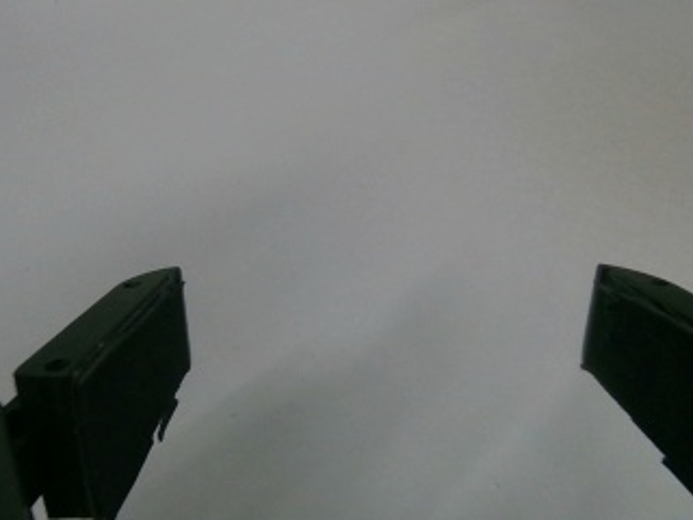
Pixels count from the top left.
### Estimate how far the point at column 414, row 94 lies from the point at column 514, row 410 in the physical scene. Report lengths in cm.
15.2 cm.

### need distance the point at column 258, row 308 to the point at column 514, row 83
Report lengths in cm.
17.7 cm.

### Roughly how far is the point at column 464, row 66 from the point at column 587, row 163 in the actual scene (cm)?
8.2 cm.

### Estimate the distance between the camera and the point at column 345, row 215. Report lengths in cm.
17.6 cm.

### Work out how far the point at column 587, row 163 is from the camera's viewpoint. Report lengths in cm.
20.7 cm.

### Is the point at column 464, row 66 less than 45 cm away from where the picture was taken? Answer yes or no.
Yes.

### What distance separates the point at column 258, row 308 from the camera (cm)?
14.9 cm.

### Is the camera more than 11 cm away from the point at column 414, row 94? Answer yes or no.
Yes.

